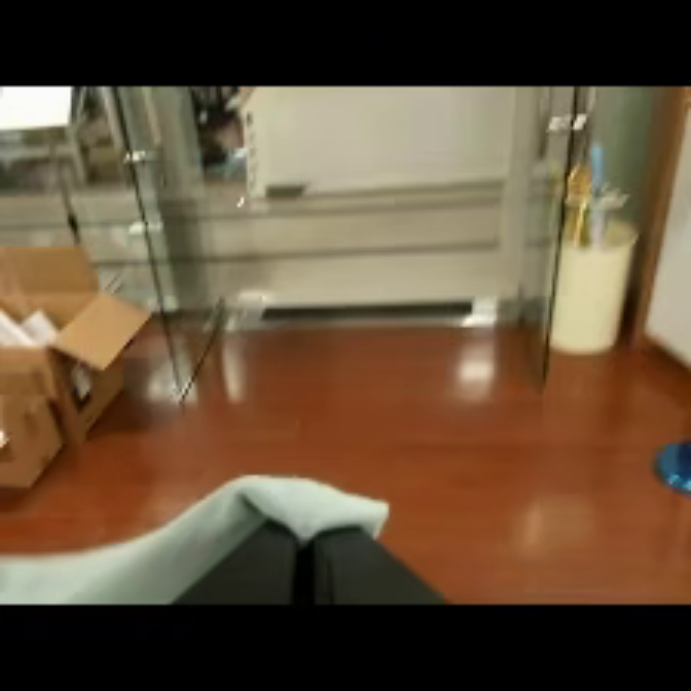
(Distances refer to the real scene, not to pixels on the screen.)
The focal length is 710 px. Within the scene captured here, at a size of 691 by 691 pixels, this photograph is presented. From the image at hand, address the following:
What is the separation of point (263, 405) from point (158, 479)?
0.786 feet

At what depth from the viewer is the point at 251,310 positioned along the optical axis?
5.074ft

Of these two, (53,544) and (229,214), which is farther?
(229,214)

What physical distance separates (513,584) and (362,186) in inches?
34.02

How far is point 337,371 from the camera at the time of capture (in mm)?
1318

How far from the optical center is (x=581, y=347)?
1337mm

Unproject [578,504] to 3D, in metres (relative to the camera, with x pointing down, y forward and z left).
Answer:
(0.166, 0.979, -0.386)

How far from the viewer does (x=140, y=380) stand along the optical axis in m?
1.34

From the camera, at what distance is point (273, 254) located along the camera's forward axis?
151.6 centimetres

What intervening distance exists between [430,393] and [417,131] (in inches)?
20.42

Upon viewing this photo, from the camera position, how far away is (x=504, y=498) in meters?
1.00

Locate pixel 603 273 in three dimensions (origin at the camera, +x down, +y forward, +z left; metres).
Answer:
(-0.197, 1.250, -0.536)

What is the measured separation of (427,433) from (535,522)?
9.44 inches

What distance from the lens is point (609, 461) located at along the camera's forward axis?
1.05 metres

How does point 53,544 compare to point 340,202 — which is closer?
point 53,544

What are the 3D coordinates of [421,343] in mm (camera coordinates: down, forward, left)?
(-79, 1378, -237)

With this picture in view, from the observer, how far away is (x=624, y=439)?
3.573 feet

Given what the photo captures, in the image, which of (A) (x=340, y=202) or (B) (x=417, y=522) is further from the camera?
(A) (x=340, y=202)

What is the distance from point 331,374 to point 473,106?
22.45 inches

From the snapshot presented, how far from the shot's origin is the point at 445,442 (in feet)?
3.66

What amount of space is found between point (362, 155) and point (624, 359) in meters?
0.63
